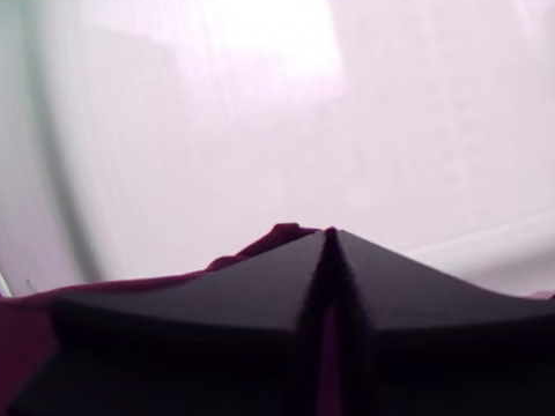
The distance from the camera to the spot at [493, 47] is 24.8 inches.
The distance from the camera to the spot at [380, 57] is 27.1 inches.
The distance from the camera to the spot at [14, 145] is 38.3 inches.
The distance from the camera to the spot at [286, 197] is 32.3 inches.
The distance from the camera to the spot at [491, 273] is 30.3 inches.
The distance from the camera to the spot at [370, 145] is 29.4 inches.
